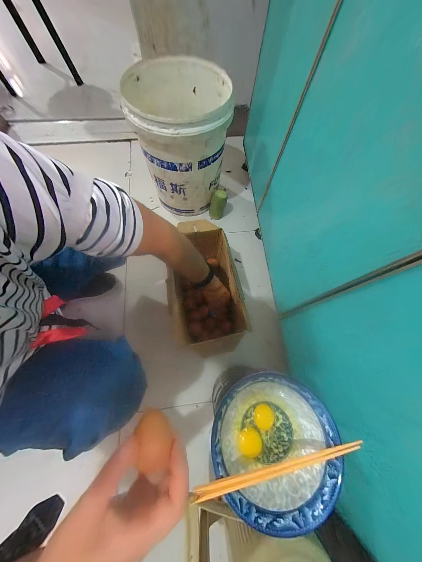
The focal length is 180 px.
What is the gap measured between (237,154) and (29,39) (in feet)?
4.00

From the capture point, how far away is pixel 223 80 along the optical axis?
1.676 ft

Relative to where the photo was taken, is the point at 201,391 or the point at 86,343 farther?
the point at 201,391

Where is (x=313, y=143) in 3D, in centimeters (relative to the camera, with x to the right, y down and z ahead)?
(27.5, -37.1, 49.7)

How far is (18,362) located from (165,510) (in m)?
0.26

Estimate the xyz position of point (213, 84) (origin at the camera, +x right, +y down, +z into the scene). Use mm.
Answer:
(6, -597, 560)

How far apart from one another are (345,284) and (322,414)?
20.0 centimetres

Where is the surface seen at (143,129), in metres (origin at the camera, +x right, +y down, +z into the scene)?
(-0.170, -0.382, 0.465)

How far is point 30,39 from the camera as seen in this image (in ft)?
3.07

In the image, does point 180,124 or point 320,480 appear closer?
point 320,480

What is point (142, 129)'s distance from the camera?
1.529 ft

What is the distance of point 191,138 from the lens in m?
0.47

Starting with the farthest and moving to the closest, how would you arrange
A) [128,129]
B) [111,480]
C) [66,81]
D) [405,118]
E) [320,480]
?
[66,81] → [128,129] → [405,118] → [320,480] → [111,480]

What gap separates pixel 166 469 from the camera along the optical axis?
0.553 feet

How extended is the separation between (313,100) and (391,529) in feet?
2.43

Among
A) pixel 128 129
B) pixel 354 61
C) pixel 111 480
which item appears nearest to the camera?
pixel 111 480

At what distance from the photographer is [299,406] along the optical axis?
0.30 metres

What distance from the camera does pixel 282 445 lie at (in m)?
0.30

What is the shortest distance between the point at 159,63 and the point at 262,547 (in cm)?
104.0

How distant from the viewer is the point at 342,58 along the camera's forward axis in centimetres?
33.7

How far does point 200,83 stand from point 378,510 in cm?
104.6

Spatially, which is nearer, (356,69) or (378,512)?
(378,512)

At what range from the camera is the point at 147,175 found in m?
0.99
